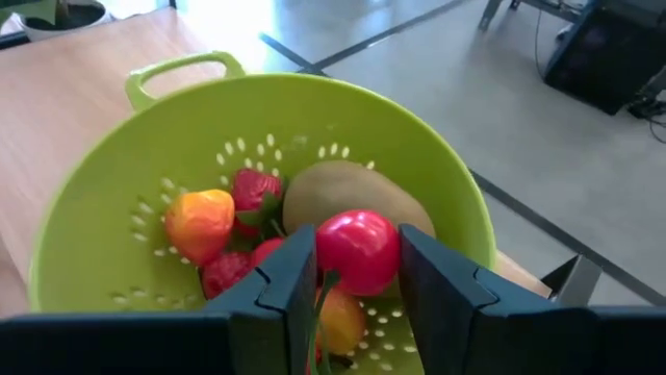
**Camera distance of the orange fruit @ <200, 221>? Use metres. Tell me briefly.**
The camera is separated from the orange fruit @ <200, 221> by 0.141 metres.

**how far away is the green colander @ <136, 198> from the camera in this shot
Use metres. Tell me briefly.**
The camera is separated from the green colander @ <136, 198> by 0.141 metres.

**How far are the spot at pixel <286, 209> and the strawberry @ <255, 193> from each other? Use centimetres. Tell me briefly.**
Going straight from the spot at pixel <286, 209> to the strawberry @ <255, 193> covers 1.9 centimetres.

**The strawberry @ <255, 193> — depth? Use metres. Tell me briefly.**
From the lens, the strawberry @ <255, 193> is about 0.156 metres away.

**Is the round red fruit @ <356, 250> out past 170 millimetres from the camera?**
no

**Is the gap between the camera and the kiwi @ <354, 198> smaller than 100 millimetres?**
no

